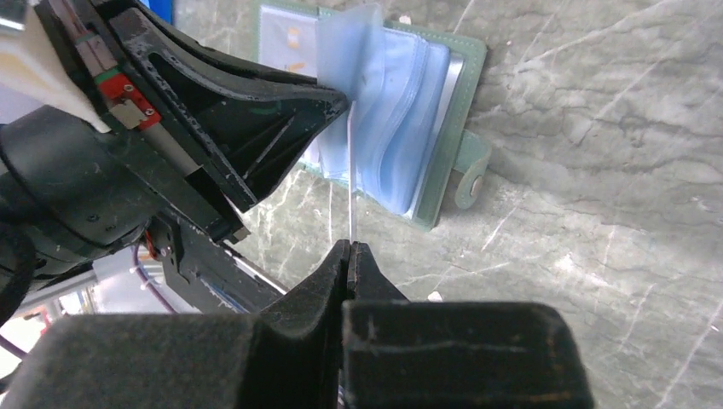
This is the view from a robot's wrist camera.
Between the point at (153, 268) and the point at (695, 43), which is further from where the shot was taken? point at (153, 268)
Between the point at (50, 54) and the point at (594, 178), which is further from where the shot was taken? point at (594, 178)
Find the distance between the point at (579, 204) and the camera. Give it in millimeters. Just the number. 166
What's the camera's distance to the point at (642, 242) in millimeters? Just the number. 156
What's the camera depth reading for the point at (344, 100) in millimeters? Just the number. 211
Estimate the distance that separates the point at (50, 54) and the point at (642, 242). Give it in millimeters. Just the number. 217
